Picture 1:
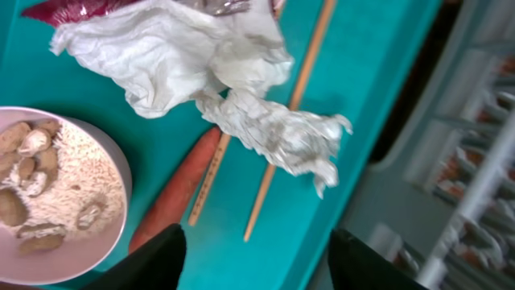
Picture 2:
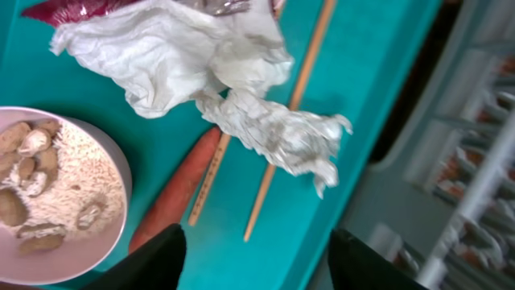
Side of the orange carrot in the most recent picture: left.
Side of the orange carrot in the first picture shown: left.
